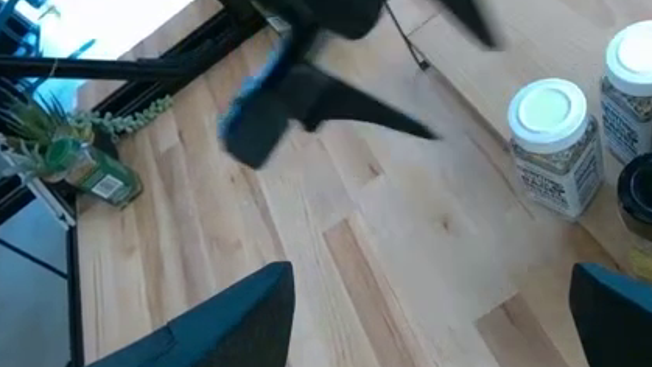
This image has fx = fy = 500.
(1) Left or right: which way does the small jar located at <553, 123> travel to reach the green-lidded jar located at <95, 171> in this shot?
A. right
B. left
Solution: B
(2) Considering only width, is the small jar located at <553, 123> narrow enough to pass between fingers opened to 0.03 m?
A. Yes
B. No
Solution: B
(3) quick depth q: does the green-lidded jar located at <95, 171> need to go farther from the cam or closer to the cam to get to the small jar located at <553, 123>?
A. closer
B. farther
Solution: A
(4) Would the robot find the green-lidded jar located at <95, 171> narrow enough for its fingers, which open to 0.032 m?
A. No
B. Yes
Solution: A
